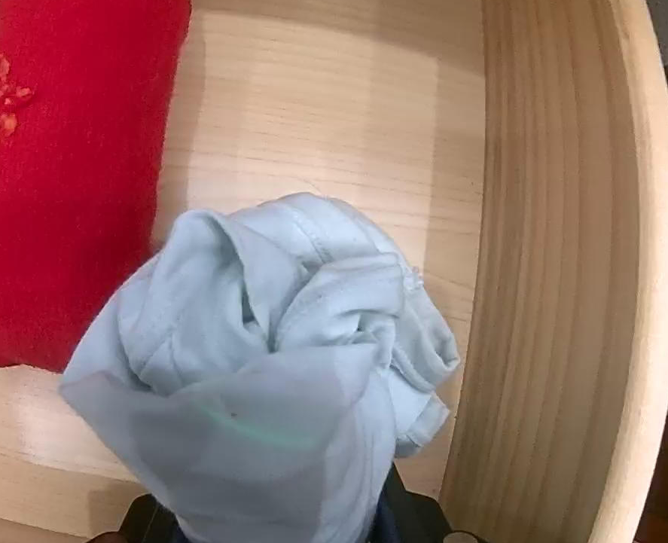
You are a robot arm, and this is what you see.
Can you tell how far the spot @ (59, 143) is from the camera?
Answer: 10.2 cm
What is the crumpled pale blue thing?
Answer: A piece of cloth or clothing
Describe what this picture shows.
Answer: A gripper holds a crumpled pale blue cloth above a light wooden surface with a raised wooden side, next to a red fabric item with a small orange decoration.
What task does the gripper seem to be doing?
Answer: Picking up or placing a cloth
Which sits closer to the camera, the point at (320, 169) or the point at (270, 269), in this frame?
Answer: the point at (270, 269)
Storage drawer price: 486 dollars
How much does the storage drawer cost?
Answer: 486 dollars
